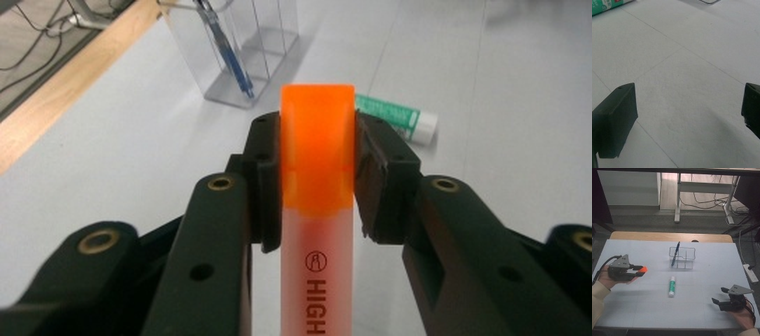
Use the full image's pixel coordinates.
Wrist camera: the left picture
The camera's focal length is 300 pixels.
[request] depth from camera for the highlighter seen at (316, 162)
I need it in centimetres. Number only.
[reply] 10.0
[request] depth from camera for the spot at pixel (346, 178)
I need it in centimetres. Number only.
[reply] 10.2
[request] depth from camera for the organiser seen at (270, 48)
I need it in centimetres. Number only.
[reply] 29.6
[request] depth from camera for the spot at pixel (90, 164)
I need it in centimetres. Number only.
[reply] 28.0
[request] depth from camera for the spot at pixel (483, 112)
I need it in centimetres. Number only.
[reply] 26.4
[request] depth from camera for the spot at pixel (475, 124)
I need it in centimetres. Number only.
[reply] 25.9
